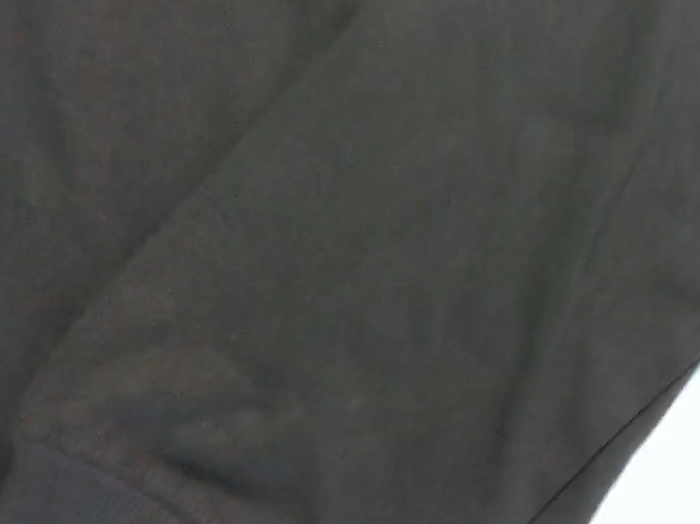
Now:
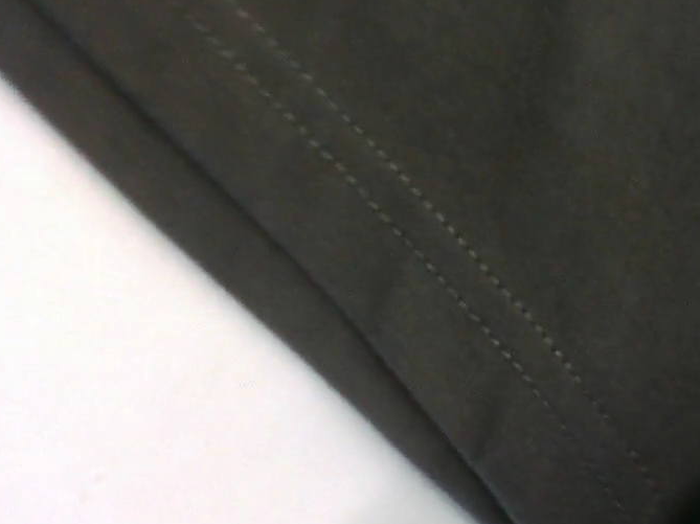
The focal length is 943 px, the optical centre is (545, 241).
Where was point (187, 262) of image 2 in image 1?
out of view
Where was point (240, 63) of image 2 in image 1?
out of view
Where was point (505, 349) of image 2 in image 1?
out of view
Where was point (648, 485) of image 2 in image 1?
out of view
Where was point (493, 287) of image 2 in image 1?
out of view
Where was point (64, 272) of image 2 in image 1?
out of view
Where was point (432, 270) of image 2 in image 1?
out of view
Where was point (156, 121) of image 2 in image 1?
out of view
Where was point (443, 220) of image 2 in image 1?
out of view
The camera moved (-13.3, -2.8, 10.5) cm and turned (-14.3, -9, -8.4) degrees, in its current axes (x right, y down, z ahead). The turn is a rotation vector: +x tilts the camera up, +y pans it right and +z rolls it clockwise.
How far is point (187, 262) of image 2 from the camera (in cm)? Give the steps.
Same point in image 1: out of view, so can't triangulate
Depth by eye ≈ 15.3 cm
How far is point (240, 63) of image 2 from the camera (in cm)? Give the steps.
Same point in image 1: out of view, so can't triangulate
Depth by eye ≈ 15.1 cm
